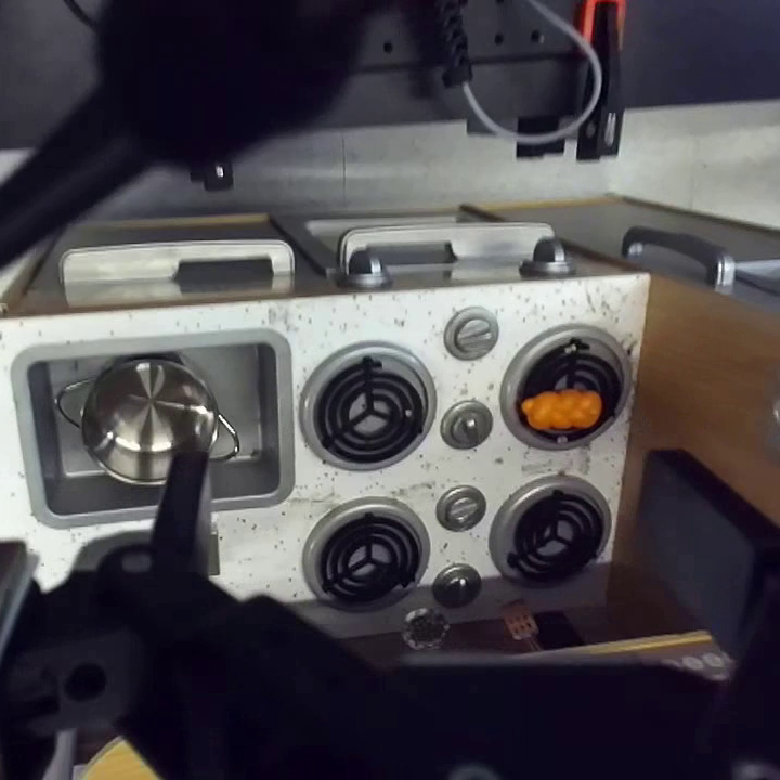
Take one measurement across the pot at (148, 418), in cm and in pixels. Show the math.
True size ≈ 13.2 cm
Opposite edges: (88, 451), (211, 392)
Size in the image = √((211 - 88)² + (451 - 392)²) = 136 px
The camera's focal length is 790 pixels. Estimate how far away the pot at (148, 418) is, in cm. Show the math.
Depth = focal length × true size / size in the image = 790 × 13.2 / 136 = 76.7 cm
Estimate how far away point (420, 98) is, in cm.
58.4
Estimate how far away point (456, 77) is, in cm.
55.1
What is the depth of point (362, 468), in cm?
79.0
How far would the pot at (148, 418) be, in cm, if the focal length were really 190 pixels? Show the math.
Depth = focal length × true size / size in the image = 190 × 13.2 / 136 = 18.4 cm
